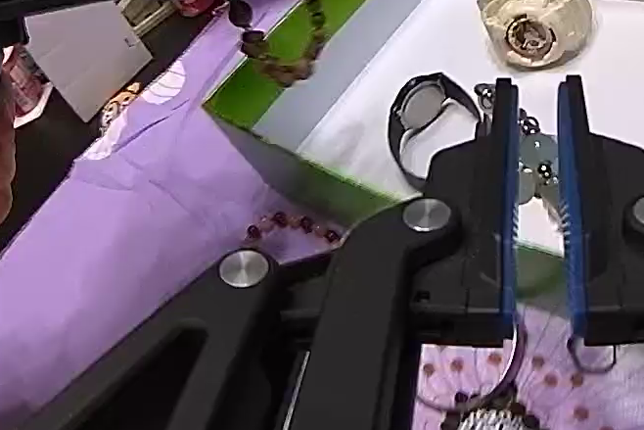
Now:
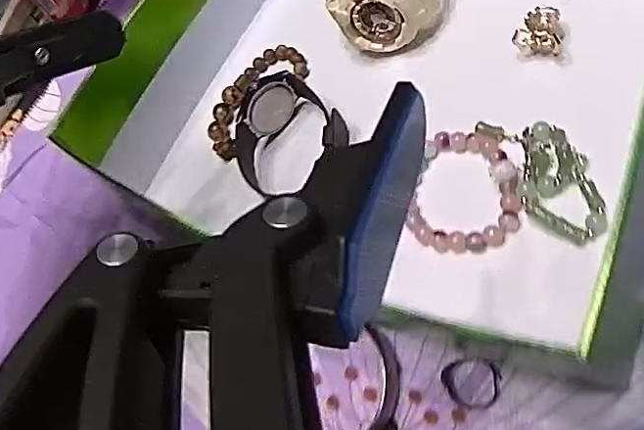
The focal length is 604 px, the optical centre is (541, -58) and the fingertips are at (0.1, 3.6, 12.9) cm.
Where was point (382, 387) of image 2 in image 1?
[509, 352]
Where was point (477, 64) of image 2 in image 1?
[616, 83]
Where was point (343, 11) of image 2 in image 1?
[500, 25]
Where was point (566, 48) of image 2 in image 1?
out of view
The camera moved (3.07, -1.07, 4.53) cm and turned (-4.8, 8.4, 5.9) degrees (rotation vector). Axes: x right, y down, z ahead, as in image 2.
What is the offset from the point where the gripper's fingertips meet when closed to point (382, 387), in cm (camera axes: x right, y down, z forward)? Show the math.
Same point in image 1: (509, 352)
Lens distortion: too large to triangulate
Estimated depth ≈ 17.3 cm
Right of the camera ≈ -5.9 cm
Down from the camera ≈ 16.5 cm
From the fingertips = (right, down, depth) - fingertips = (-5.9, 16.5, 17.3) - (0.1, 3.6, 12.9) = (-6.0, 12.9, 4.4) cm
Would the fingertips close on that exact spot? no
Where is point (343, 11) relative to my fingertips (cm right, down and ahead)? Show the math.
Same point in image 1: (500, 25)
Lens distortion: too large to triangulate
Estimated depth ≈ 28.6 cm
Right of the camera ≈ -9.8 cm
Down from the camera ≈ 3.4 cm
From the fingertips = (right, down, depth) - fingertips = (-9.8, 3.4, 28.6) - (0.1, 3.6, 12.9) = (-9.9, -0.2, 15.7) cm
Would the fingertips close on that exact spot? no
